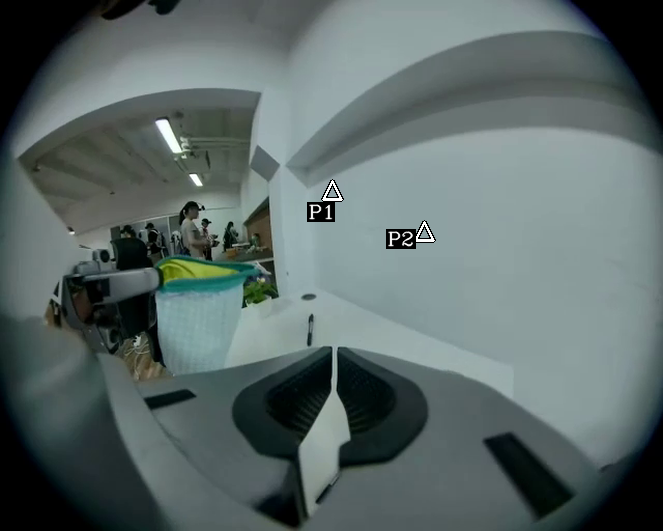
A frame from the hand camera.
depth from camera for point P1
78.1 centimetres

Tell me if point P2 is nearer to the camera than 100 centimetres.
Yes

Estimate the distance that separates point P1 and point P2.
54.2 centimetres

